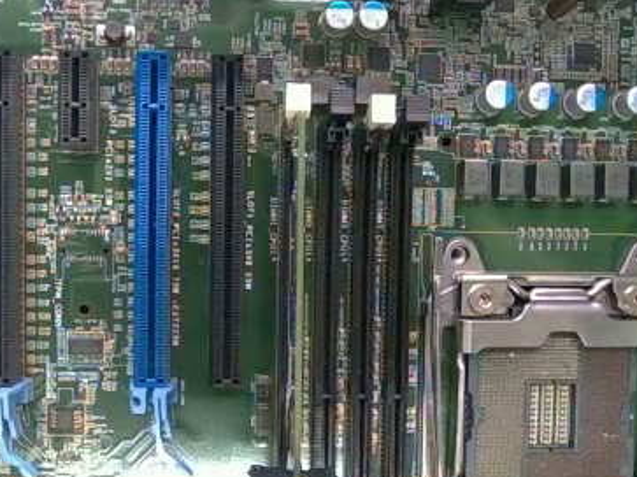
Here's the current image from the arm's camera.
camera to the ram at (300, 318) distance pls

18.8 cm.

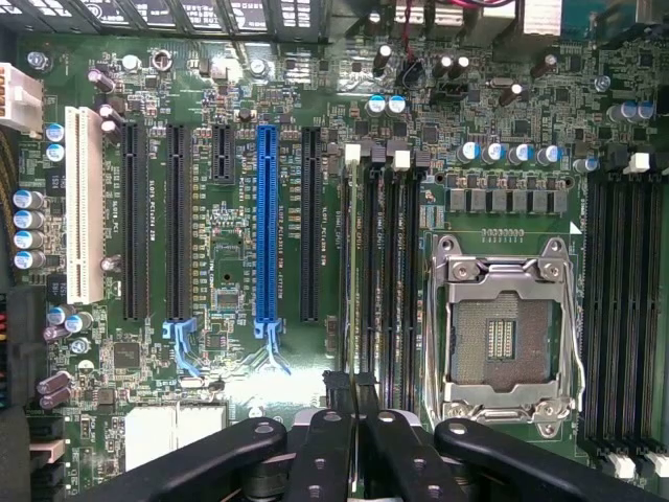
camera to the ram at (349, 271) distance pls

19.6 cm.

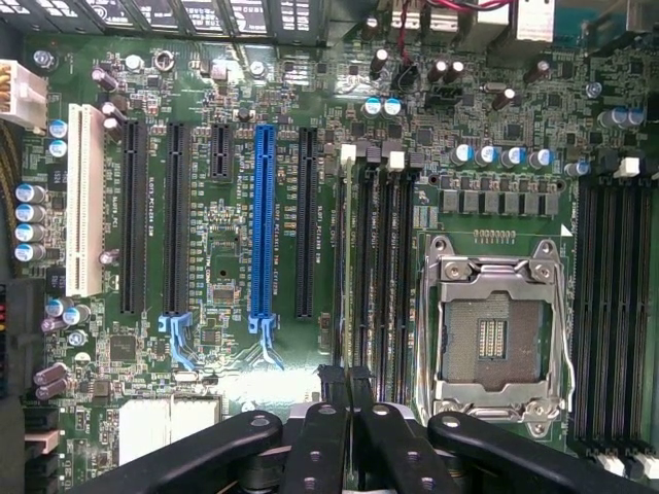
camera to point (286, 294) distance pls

20.1 cm.

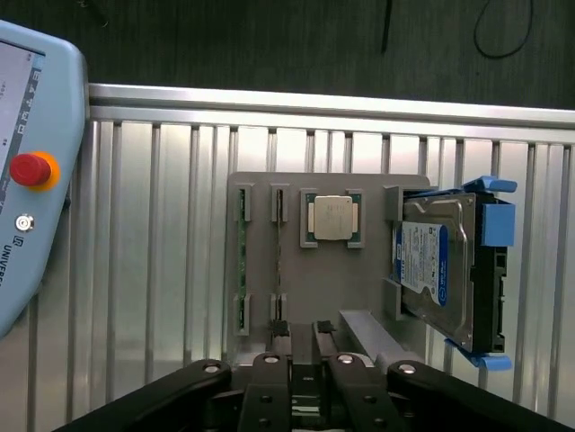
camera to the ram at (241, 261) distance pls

34.6 cm.

